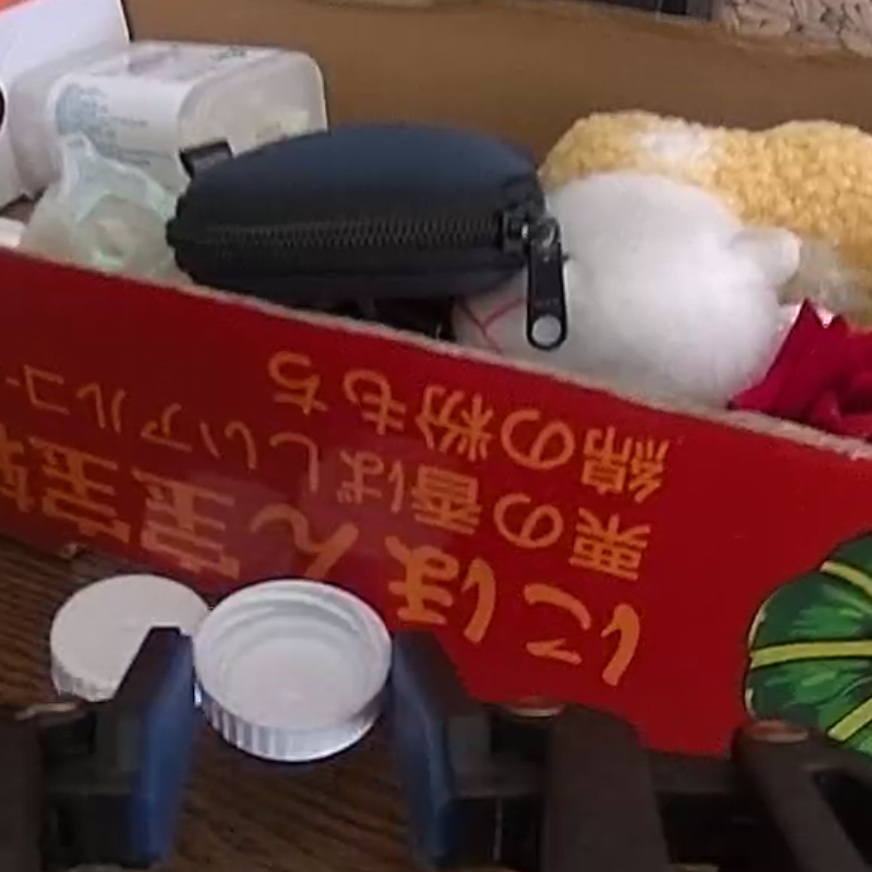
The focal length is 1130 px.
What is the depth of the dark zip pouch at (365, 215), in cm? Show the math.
True size ≈ 7.0 cm
Opposite edges: (190, 184), (563, 250)
Apparent size = √((563 − 190)² + (250 − 184)²) = 379 px
Distance = focal length × true size ÷ apparent size = 1130 × 7.0 ÷ 379 = 20.9 cm
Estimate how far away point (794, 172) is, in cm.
23.5
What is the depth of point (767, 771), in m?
0.08
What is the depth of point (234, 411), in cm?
17.2
